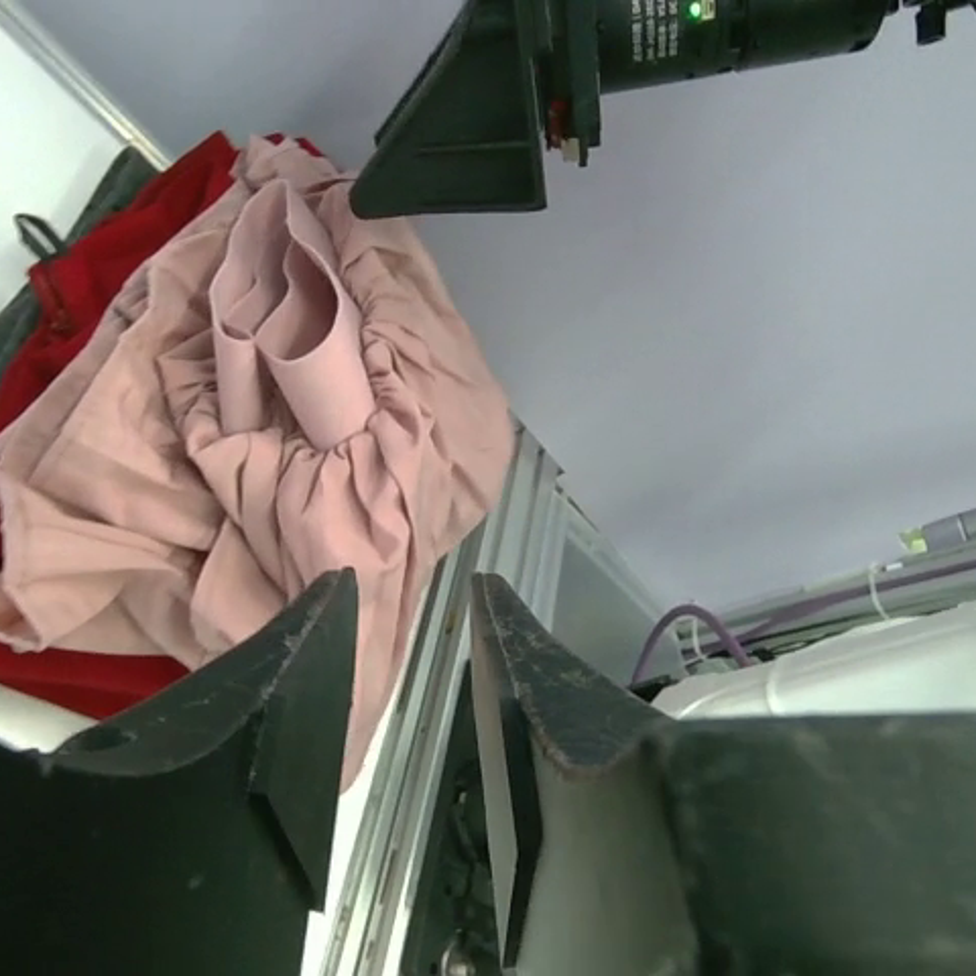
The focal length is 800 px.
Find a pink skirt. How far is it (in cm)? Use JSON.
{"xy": [297, 428], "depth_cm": 31.4}
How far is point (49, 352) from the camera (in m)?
0.31
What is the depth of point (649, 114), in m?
0.45
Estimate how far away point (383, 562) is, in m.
0.31
